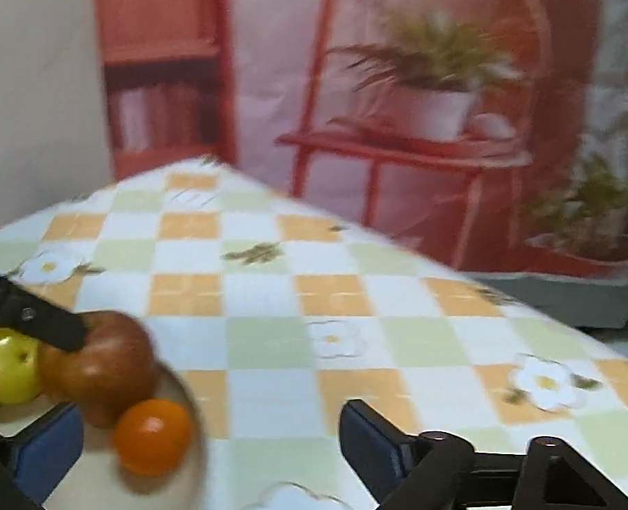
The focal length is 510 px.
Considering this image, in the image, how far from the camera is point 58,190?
3.672ft

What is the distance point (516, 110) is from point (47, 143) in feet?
3.26

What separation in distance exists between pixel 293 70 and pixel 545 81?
44.8 cm

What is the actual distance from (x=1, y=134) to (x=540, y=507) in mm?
1271

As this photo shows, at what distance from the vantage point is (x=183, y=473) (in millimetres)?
226

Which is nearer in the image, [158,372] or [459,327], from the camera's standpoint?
[158,372]

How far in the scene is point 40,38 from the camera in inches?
36.89

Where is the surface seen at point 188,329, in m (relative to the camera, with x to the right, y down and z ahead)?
(-0.085, 0.051, 0.342)

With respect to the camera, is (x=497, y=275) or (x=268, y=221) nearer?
(x=268, y=221)

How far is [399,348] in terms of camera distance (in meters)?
0.35

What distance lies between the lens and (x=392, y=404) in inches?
11.87

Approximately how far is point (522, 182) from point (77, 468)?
89.1cm

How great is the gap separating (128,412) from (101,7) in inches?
26.46

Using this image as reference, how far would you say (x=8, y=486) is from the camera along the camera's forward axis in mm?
64

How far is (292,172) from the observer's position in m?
0.86

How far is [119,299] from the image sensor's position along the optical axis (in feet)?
1.19

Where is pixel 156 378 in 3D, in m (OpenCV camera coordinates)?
(-0.081, 0.064, 0.253)

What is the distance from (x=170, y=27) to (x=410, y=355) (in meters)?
0.61

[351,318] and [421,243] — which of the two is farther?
[421,243]

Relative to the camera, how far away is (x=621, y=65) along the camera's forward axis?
80.4 cm

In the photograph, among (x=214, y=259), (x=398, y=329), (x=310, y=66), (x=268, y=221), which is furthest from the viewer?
(x=310, y=66)

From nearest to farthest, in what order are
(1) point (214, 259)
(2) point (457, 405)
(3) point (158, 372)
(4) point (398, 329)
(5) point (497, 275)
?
(3) point (158, 372) < (2) point (457, 405) < (4) point (398, 329) < (1) point (214, 259) < (5) point (497, 275)

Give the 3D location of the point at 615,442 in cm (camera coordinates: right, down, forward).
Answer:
(20.5, 11.5, 28.2)
